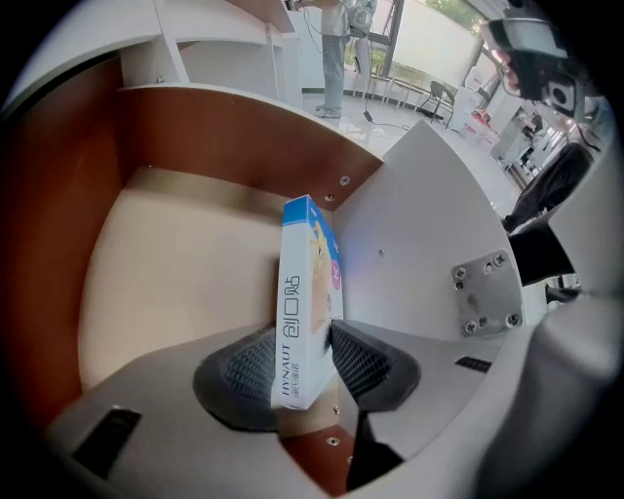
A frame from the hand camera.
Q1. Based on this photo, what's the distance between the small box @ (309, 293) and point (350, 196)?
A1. Roughly 12.9 centimetres

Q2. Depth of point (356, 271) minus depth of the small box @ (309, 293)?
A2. Roughly 5.7 centimetres

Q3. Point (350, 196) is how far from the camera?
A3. Roughly 16.5 centimetres

